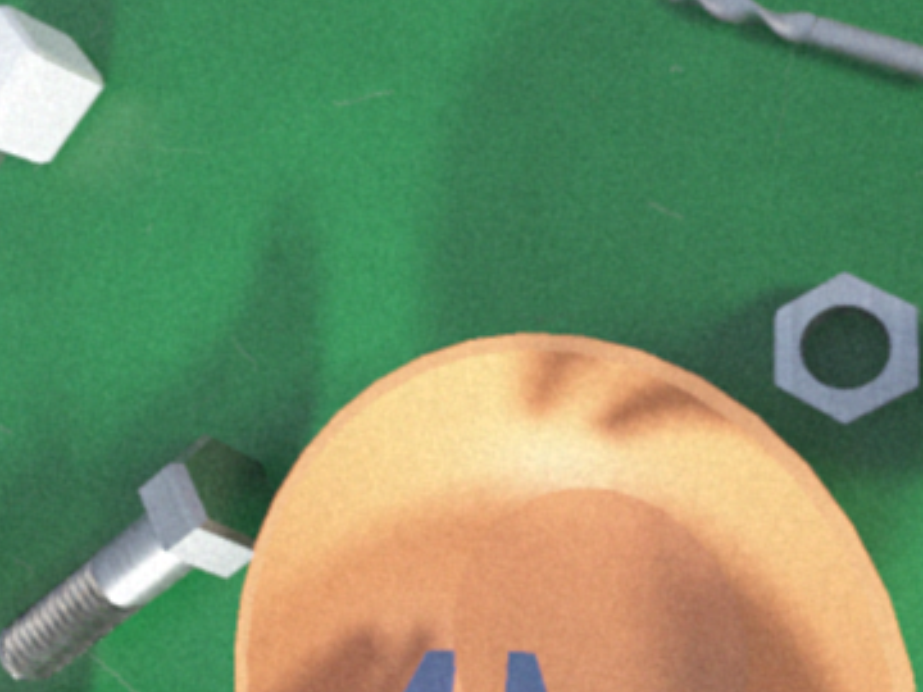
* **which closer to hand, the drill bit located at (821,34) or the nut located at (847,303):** The nut
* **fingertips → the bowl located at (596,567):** 3.8 cm
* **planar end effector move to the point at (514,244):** Right by 0.4 cm, up by 6.7 cm
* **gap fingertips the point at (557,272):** 9.1 cm
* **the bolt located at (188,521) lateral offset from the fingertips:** Left by 7.3 cm
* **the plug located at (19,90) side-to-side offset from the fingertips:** Left by 15.0 cm
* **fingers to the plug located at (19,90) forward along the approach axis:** 13.0 cm
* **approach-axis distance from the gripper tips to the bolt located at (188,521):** 4.2 cm
